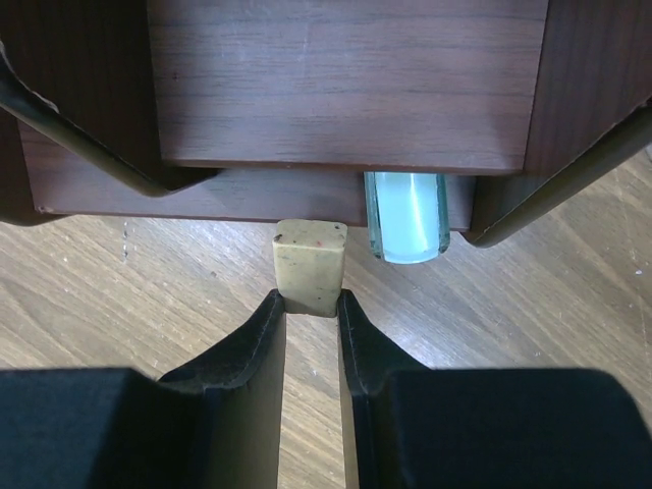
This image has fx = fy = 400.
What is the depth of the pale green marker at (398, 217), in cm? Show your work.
Physical span ≈ 2.6 cm
Endpoints: (368, 220), (447, 213)
Span in the image = √((447 - 368)² + (220 - 213)²) = 79 px
Distance = focal length × physical span / span in the image = 400 × 2.6 / 79 = 13.2 cm
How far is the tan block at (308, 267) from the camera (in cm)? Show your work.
Physical span ≈ 2.2 cm
Endpoints: (274, 265), (343, 270)
Span in the image = √((343 - 274)² + (270 - 265)²) = 69 px
Distance = focal length × physical span / span in the image = 400 × 2.2 / 69 = 12.8 cm
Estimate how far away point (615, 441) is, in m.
0.031
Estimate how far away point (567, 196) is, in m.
0.090
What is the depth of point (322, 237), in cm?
12.3
